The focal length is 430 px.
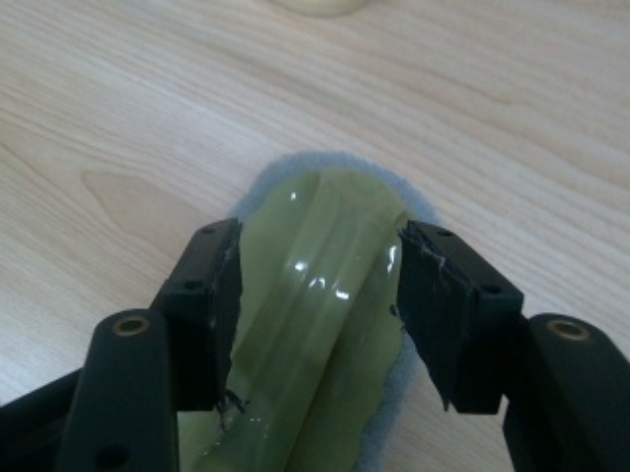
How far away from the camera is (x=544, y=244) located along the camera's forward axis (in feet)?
0.603

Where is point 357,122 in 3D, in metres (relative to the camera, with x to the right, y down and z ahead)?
(0.018, -0.051, 0.195)

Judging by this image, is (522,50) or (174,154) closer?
(174,154)

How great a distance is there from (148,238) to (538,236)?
6.26 inches

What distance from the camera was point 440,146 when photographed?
0.641 feet

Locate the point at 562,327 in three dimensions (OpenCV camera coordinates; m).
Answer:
(0.039, 0.015, 0.072)

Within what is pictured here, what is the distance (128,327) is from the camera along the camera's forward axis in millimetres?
68

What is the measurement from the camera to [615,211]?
0.194m

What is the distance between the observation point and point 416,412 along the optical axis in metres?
0.154

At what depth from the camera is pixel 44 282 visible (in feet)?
0.500

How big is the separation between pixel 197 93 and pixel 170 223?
0.065 m

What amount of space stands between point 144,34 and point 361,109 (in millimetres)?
111

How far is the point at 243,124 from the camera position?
18.7 cm

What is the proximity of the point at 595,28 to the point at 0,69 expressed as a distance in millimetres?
294

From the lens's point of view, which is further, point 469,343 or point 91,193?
point 91,193

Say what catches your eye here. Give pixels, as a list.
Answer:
- green scrubber [325, 295]

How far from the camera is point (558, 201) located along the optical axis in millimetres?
192

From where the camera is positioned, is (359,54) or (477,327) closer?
(477,327)
